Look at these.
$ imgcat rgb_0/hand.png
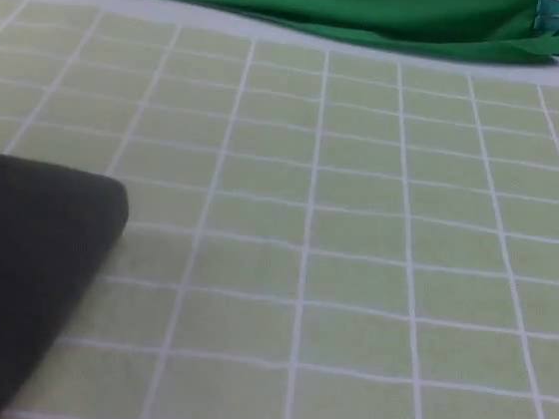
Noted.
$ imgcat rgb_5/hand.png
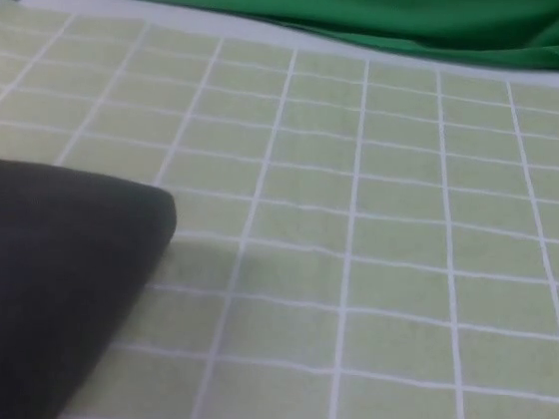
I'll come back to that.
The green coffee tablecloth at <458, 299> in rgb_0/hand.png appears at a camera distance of 39.1 centimetres.
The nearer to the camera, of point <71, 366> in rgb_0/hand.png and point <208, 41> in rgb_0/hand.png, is point <71, 366> in rgb_0/hand.png.
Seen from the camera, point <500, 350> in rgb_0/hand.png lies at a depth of 36.5 centimetres.
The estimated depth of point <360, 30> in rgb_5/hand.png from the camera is 64.5 centimetres.
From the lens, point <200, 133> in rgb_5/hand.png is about 50.2 centimetres away.
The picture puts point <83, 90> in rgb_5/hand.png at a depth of 53.5 centimetres.
